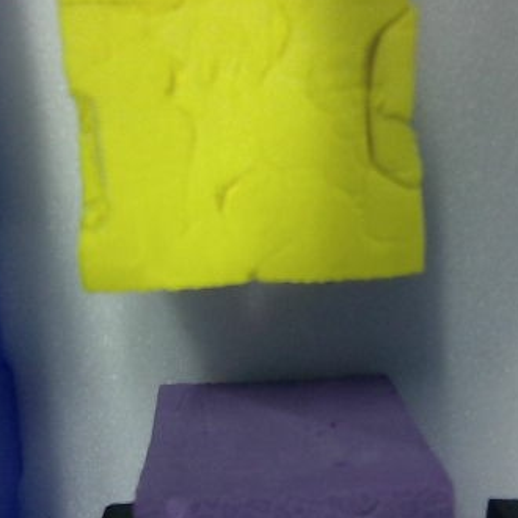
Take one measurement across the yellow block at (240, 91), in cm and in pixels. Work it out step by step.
Actual size ≈ 5.5 cm
Edge pixels: (74, 101), (413, 82)
Size in the image = √((413 − 74)² + (101 − 82)²) = 340 px
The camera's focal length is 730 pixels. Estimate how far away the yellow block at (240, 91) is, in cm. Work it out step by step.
Depth = focal length × actual size ÷ size in the image = 730 × 5.5 ÷ 340 = 11.8 cm
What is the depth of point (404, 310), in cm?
18.7
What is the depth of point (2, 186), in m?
0.182
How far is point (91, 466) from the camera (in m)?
0.197
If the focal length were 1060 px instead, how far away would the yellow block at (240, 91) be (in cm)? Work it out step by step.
Depth = focal length × actual size ÷ size in the image = 1060 × 5.5 ÷ 340 = 17.1 cm
